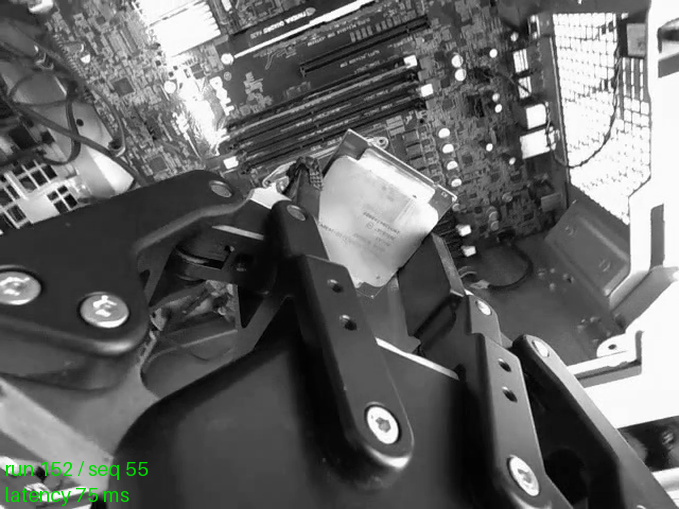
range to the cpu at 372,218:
15 centimetres
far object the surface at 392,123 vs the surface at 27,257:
the surface at 392,123
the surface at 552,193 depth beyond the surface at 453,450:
24 centimetres
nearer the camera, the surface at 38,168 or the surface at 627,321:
the surface at 627,321
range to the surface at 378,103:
30 centimetres
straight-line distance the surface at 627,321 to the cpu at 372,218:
16 centimetres
